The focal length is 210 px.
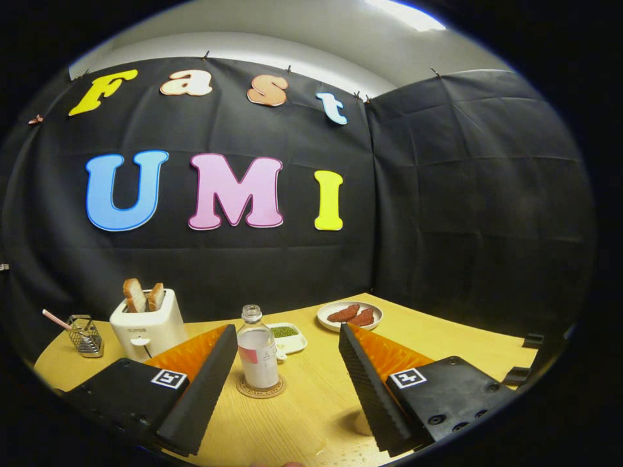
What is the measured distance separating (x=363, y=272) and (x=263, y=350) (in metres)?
0.894

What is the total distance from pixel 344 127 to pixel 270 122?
1.589ft

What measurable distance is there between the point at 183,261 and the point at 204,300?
0.166m

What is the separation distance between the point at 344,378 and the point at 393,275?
88.4 cm

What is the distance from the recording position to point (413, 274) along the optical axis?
1021 mm

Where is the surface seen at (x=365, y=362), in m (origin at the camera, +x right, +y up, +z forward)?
(0.030, -0.076, 0.088)

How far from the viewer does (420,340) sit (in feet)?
1.301

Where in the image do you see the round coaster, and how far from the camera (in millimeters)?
(261,388), 243 millimeters

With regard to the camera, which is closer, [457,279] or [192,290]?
[192,290]

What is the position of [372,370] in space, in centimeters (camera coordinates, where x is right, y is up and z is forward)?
(3.2, -7.6, 8.0)

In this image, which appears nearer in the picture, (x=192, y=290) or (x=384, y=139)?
(x=192, y=290)

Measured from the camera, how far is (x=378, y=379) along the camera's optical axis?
0.234 feet

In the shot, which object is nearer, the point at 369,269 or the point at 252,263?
the point at 252,263

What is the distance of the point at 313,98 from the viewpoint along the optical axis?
96.8 cm

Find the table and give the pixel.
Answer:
(456,350)

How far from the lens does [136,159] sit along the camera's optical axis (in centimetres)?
48.0

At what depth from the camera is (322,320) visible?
1.718 feet

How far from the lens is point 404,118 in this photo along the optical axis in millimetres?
1047

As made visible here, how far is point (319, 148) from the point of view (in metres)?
0.943
